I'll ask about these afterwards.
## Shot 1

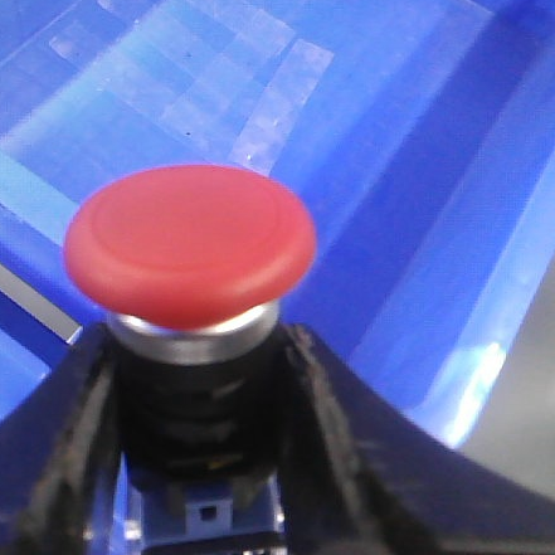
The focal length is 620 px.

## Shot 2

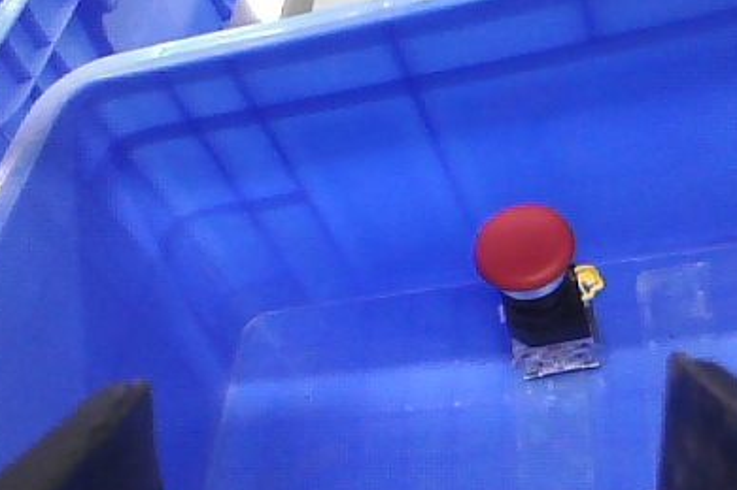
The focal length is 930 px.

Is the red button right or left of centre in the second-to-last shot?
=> left
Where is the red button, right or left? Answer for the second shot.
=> right
